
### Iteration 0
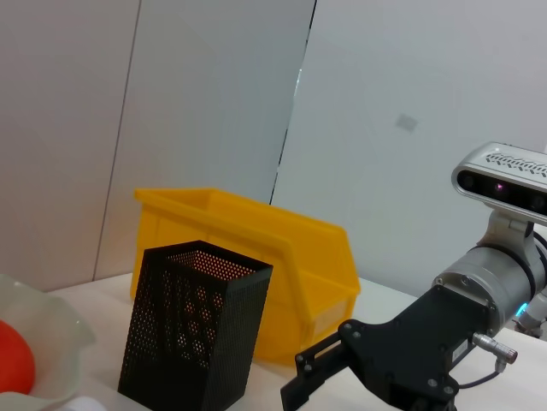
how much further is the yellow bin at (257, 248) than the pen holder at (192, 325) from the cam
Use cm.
11.4 cm


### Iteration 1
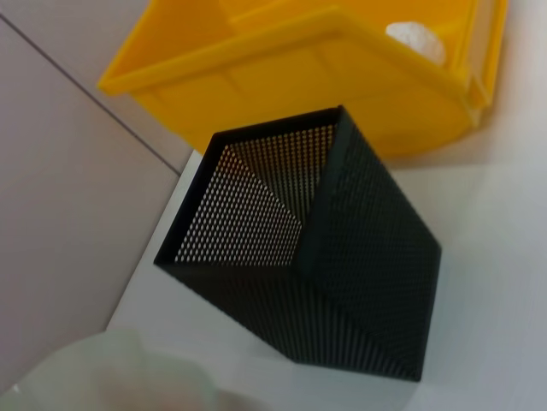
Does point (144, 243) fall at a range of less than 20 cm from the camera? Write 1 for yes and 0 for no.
0

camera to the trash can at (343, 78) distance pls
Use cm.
26.4 cm

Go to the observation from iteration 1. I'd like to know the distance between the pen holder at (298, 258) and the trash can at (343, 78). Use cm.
12.9 cm

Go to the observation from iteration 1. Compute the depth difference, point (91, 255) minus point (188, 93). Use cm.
6.7 cm


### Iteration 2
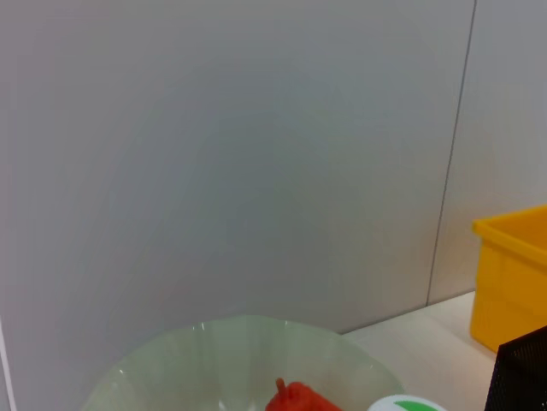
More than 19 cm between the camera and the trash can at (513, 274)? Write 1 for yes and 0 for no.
1

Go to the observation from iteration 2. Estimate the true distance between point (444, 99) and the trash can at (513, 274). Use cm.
16.0 cm

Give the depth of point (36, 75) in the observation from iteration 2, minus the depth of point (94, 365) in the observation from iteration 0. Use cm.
-12.2 cm


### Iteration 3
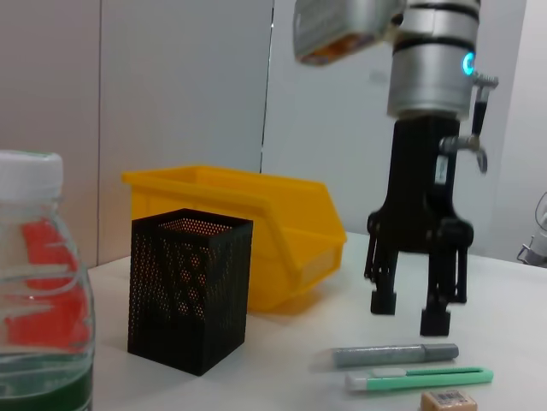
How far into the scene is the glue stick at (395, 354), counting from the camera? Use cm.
43.6 cm

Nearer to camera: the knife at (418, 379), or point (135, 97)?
the knife at (418, 379)

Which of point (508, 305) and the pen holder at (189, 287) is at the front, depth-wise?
the pen holder at (189, 287)

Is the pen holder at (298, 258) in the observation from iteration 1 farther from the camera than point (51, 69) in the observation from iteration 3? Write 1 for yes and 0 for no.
0

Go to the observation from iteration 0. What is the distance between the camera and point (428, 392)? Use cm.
28.6 cm

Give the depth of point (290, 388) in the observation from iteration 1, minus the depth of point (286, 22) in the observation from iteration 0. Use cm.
-52.8 cm

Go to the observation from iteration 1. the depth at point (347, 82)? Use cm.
26.6 cm

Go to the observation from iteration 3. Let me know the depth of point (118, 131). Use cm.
61.9 cm

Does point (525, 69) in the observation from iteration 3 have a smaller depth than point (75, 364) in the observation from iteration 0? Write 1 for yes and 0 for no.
0

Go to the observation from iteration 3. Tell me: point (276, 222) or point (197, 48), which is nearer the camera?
point (276, 222)

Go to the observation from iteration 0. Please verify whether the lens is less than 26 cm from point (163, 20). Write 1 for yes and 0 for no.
0

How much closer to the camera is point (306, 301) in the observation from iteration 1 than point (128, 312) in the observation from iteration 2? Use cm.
18.5 cm

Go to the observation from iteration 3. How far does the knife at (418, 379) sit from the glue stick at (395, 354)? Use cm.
3.9 cm

